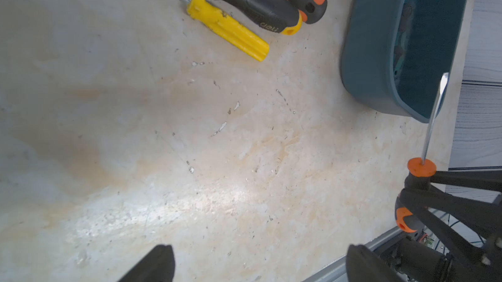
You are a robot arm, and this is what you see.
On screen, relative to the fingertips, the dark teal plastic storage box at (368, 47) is higher.
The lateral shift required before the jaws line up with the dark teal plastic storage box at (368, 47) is 4.8 in right.
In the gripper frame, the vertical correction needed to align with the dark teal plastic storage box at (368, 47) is 2.4 in up.
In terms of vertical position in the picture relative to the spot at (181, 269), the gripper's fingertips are further up.
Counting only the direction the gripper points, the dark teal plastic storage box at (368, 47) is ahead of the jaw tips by 6.7 in.
